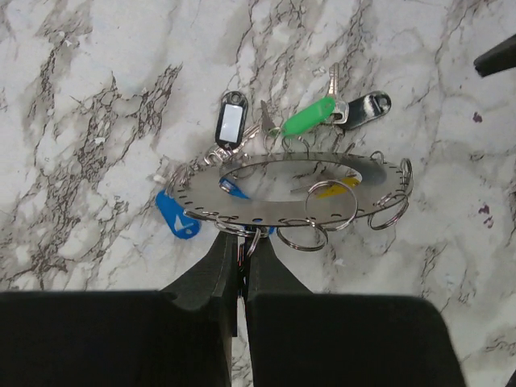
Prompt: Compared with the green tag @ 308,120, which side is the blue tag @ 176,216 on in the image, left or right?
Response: left

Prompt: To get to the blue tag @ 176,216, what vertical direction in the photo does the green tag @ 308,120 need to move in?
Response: down

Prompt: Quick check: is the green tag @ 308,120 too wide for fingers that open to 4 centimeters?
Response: no

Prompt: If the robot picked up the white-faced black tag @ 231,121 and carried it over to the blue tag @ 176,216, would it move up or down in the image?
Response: down

